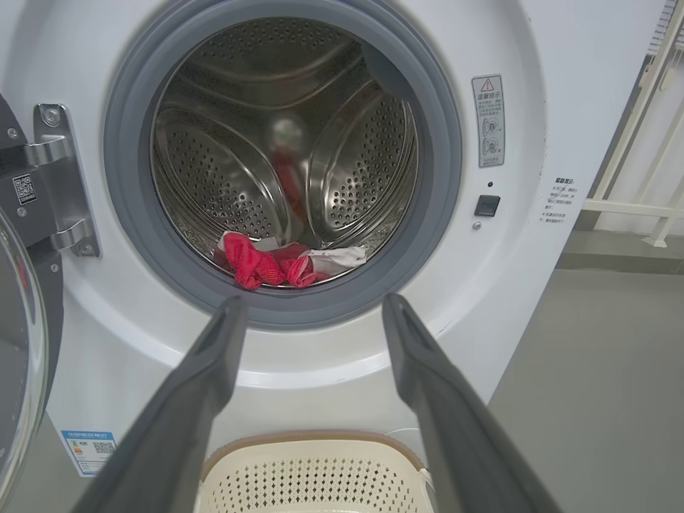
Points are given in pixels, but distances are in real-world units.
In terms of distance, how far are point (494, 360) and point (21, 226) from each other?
1.730ft

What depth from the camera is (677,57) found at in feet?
3.963

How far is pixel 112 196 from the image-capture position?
0.313m

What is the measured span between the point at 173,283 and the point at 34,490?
461 millimetres

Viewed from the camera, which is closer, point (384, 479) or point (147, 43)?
point (147, 43)

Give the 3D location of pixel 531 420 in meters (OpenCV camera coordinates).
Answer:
(0.401, 0.346, 0.734)

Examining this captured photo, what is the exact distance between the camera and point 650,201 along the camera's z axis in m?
1.446

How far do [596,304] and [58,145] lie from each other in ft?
4.845

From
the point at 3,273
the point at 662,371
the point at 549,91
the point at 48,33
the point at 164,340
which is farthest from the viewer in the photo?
the point at 662,371

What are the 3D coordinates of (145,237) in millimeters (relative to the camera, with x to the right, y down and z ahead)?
(-200, -19, 337)

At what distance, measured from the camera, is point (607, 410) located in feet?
2.579

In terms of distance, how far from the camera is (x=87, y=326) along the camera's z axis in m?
0.351

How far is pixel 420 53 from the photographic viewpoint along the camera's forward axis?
30.0cm

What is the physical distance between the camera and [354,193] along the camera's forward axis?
72.0 cm

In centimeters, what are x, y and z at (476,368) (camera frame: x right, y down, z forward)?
(17.9, 15.1, 46.6)

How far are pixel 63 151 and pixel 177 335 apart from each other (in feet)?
0.733

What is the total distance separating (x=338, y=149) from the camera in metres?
0.668

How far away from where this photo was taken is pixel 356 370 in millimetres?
445

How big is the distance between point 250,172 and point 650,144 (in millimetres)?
1535

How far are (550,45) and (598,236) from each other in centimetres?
151.4

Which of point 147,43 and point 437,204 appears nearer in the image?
point 147,43

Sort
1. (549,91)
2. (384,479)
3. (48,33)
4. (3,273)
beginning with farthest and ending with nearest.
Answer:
1. (384,479)
2. (549,91)
3. (48,33)
4. (3,273)
